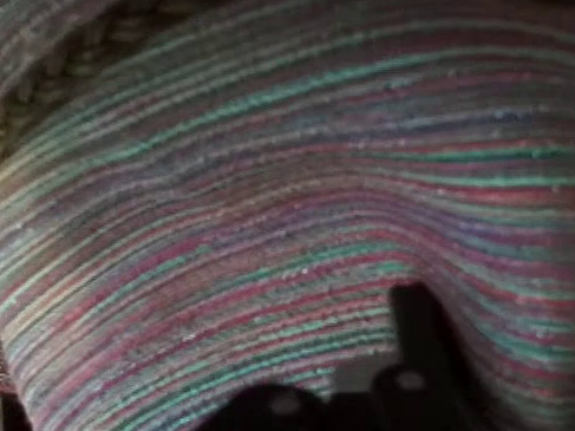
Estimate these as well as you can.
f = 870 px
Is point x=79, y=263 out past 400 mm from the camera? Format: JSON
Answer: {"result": false}
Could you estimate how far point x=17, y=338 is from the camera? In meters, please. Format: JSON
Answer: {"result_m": 0.177}
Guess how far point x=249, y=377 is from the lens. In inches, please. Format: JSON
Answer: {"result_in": 6.2}
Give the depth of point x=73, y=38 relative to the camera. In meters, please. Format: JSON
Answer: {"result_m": 0.161}
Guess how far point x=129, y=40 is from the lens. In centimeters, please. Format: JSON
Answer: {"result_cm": 15.7}
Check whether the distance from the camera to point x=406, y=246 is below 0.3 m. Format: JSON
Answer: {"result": true}
